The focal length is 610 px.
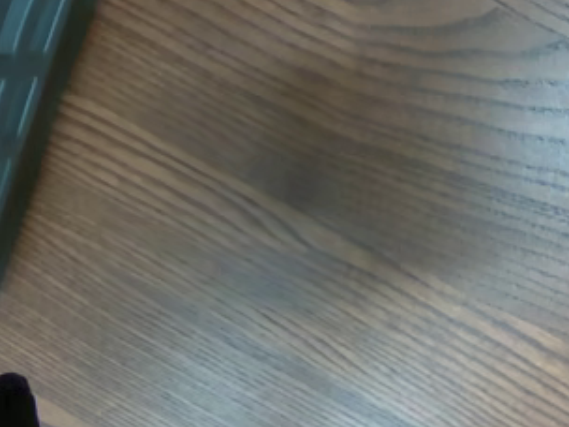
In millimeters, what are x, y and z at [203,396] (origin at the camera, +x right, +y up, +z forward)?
(-41, -95, 325)

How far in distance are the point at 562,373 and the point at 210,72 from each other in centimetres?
21.9

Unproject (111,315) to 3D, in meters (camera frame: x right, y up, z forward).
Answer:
(-0.089, -0.053, 0.328)

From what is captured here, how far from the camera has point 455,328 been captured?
0.286 meters

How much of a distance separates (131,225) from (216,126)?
0.068 m

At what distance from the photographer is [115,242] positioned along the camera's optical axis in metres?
0.319

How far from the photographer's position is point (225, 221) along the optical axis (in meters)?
0.303

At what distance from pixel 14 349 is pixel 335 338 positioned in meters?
0.178

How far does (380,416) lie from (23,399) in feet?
0.780

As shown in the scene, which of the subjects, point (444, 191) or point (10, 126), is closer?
point (10, 126)

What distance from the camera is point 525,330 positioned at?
27.8 centimetres

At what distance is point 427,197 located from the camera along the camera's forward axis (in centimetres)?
27.7

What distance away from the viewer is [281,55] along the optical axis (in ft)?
0.917

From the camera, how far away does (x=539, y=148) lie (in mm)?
261

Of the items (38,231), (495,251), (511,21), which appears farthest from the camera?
(38,231)

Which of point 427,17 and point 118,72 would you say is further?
point 118,72

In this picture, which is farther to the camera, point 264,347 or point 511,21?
point 264,347

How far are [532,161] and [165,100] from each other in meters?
0.174

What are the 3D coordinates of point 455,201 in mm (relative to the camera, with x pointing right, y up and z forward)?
(79, 6, 274)

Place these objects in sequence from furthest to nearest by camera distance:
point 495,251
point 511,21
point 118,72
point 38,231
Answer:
point 38,231 → point 118,72 → point 495,251 → point 511,21

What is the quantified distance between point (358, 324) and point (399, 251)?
0.139 feet

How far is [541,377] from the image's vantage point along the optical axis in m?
0.281

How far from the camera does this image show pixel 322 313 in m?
0.300
